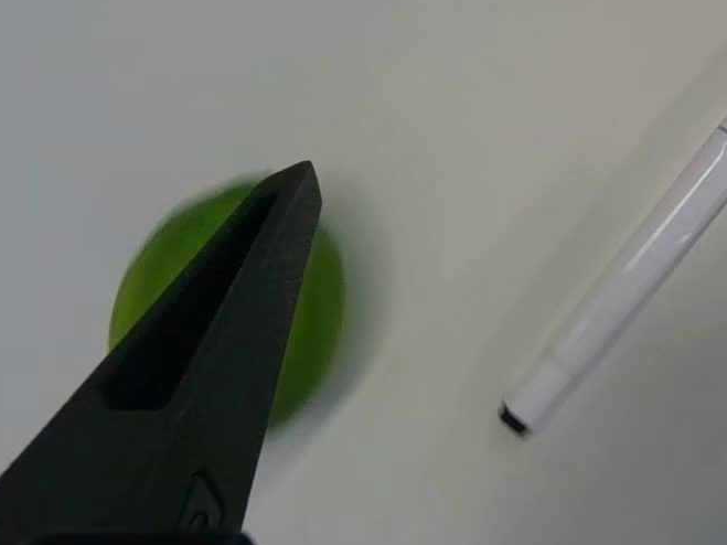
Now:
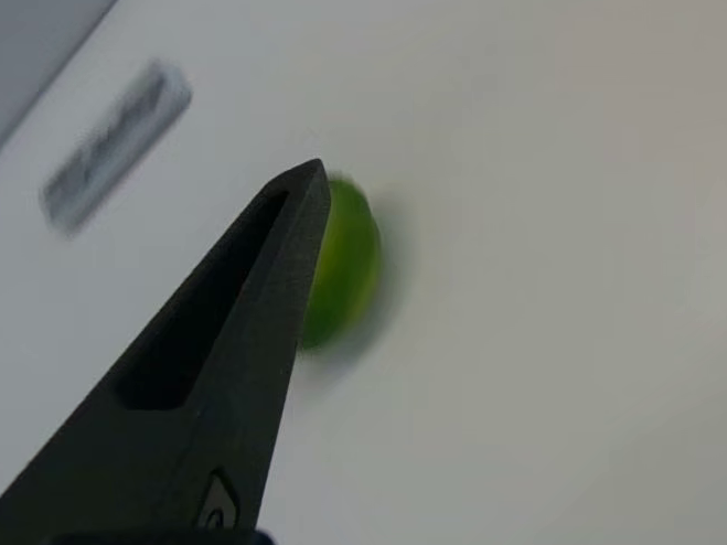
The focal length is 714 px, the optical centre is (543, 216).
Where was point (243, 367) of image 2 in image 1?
on the gripper
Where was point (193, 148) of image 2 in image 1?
out of view
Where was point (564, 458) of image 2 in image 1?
[646, 509]
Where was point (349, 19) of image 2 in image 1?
out of view
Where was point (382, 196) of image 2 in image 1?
[319, 175]
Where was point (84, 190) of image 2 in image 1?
out of view
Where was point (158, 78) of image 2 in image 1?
out of view
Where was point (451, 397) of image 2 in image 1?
[477, 446]
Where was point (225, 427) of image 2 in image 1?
on the gripper
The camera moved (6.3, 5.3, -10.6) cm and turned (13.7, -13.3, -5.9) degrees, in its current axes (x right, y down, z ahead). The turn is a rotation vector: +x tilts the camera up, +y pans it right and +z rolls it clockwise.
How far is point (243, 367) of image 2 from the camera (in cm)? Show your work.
Match in image 1: it moves with the camera, so can't triangulate
Depth ≈ 8.2 cm
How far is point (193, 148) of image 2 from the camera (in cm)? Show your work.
Match in image 1: out of view, so can't triangulate
Depth ≈ 44.1 cm
